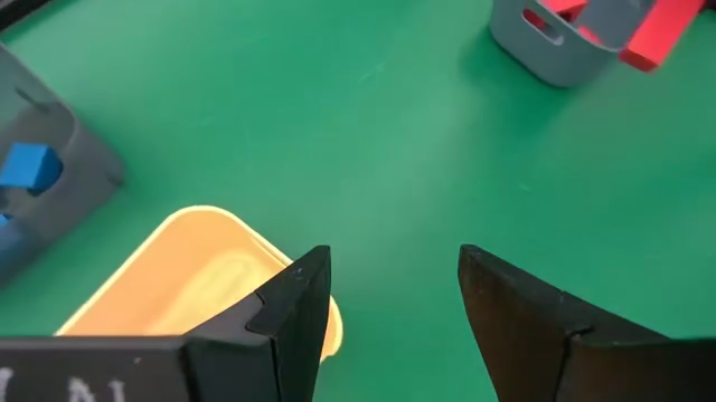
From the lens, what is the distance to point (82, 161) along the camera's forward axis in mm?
272

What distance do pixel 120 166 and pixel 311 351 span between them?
32.4 centimetres

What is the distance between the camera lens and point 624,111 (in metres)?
0.39

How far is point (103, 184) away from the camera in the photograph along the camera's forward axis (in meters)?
0.31

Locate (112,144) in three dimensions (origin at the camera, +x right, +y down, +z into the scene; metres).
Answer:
(-0.236, -0.057, 0.341)

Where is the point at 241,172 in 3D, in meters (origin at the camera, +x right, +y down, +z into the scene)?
(-0.113, -0.030, 0.343)

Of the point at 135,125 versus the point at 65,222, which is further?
the point at 135,125

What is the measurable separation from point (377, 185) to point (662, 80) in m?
0.36

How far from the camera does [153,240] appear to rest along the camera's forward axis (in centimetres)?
23.9

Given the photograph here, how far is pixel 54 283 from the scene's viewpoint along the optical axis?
0.989ft

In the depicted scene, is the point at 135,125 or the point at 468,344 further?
the point at 135,125

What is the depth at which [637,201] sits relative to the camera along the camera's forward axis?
1.192 feet

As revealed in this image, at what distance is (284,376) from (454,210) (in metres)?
0.30

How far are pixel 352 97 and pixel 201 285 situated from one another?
0.758ft

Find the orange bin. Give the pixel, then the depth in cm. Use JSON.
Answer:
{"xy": [179, 278], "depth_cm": 29.9}

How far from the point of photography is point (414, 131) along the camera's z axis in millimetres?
369

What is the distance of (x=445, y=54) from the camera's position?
0.40 m
